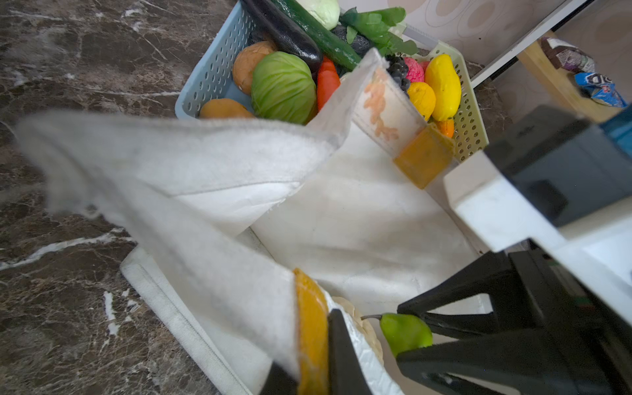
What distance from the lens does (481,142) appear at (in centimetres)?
38.8

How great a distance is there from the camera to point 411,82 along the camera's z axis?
411mm

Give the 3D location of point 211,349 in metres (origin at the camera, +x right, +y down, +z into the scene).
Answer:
(-0.105, 0.145, 0.226)

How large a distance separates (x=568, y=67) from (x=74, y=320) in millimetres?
768

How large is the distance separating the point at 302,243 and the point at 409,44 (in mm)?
376

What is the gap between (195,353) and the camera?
221 millimetres

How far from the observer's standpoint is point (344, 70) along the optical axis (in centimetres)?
34.3

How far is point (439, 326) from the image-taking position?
0.160 metres

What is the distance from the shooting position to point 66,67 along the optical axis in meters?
0.270

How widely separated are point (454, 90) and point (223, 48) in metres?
0.386

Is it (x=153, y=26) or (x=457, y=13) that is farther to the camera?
(x=457, y=13)

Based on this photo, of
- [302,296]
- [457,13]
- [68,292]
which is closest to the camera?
[302,296]

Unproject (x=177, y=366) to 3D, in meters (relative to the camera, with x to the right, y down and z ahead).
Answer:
(-0.134, 0.156, 0.217)

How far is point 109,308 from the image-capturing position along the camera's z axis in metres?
0.214

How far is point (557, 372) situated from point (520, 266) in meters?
0.053

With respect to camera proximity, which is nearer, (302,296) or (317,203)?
(302,296)

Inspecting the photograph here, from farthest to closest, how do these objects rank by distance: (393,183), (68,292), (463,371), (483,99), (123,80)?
(483,99)
(123,80)
(68,292)
(393,183)
(463,371)

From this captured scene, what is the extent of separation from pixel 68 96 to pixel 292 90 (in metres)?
0.265

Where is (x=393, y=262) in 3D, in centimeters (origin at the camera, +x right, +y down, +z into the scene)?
(8.5, 6.4, 23.4)

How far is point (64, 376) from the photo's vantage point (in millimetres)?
190

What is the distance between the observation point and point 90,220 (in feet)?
0.754

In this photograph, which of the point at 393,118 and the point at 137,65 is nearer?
the point at 393,118

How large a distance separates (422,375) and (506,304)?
6.7cm
